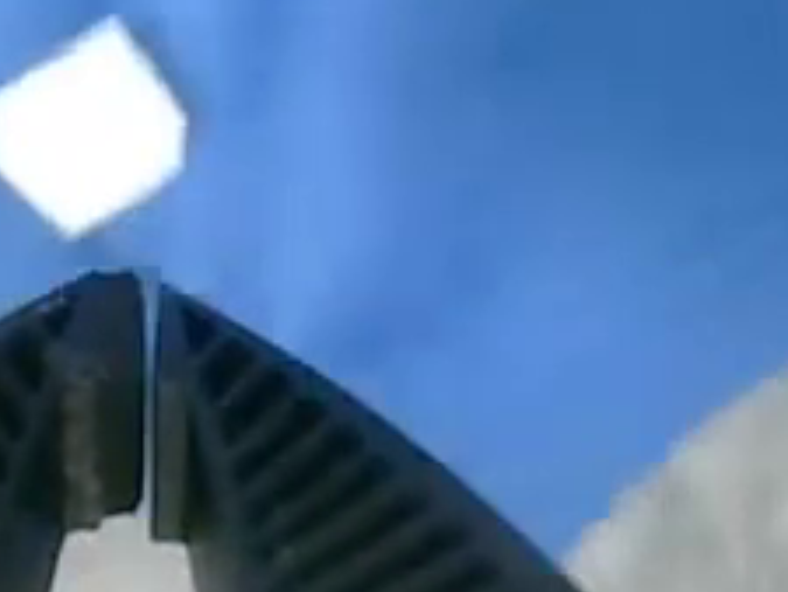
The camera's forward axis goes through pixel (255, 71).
Operator: Assuming the axes x right, y up, z forward, what is the location of the small white tag in cm relative to the camera?
Robot: (-1.8, -0.6, 17.3)
